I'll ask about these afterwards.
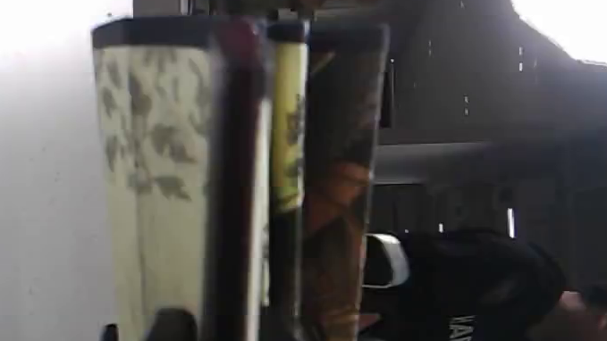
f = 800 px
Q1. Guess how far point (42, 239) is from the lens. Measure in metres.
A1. 0.425

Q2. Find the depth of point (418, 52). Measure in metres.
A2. 5.826

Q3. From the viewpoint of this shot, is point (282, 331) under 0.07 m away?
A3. no

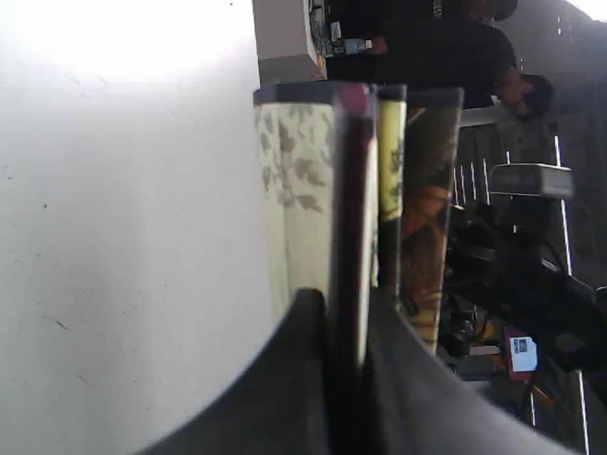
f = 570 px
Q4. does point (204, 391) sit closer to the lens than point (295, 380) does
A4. no

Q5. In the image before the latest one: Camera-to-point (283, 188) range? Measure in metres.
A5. 0.128

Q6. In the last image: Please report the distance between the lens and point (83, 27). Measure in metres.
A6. 0.311

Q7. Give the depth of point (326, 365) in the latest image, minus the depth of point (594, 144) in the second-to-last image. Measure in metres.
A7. -4.716

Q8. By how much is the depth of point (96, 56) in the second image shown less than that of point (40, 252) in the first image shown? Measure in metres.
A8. 0.098

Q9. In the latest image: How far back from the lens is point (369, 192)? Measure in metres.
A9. 0.084

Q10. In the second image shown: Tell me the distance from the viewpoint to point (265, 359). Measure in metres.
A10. 0.089

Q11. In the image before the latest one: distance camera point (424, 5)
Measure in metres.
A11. 5.808

